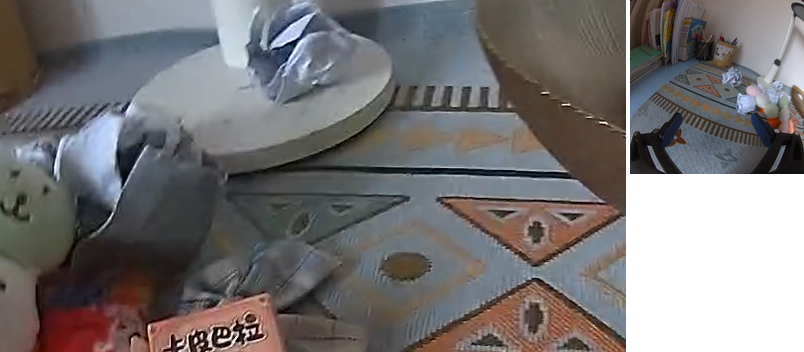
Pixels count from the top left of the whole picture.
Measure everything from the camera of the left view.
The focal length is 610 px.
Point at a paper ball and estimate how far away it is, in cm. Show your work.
Pixel: (301, 49)
Endpoints: (251, 22), (333, 82)
Apparent span = √((333 - 251)² + (82 - 22)²) = 102 px
Actual span ≈ 5.3 cm
Distance = focal length × actual span / apparent span = 610 × 5.3 / 102 = 31.7 cm
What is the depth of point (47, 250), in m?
0.193
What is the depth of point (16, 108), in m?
0.427
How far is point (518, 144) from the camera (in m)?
0.285
